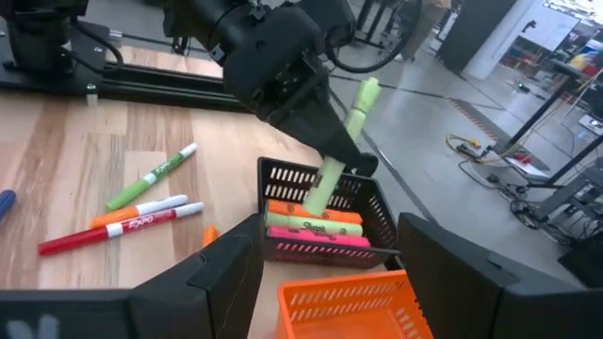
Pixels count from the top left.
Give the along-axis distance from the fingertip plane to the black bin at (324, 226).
Approx. 20 cm.
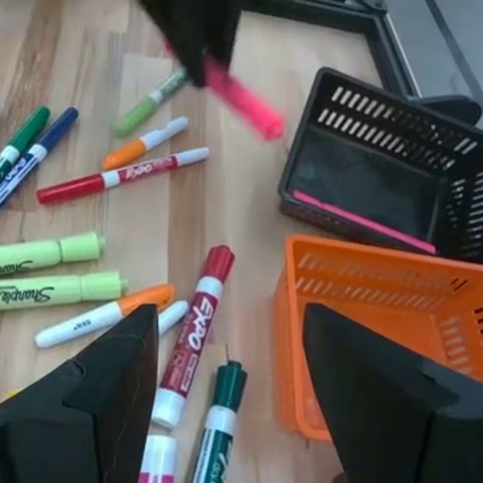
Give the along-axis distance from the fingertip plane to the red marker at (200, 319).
Approx. 13 cm.
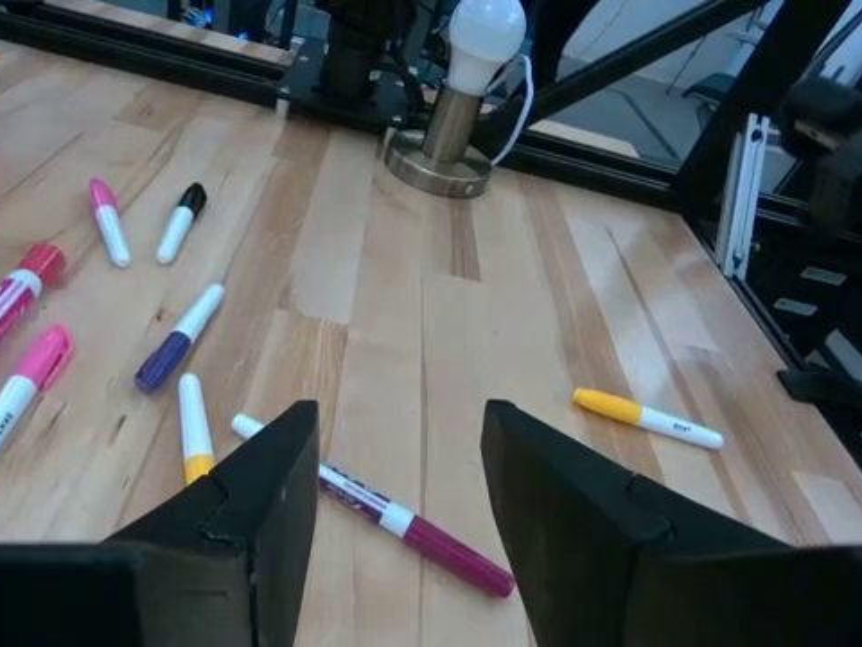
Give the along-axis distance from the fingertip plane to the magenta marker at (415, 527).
Approx. 10 cm.
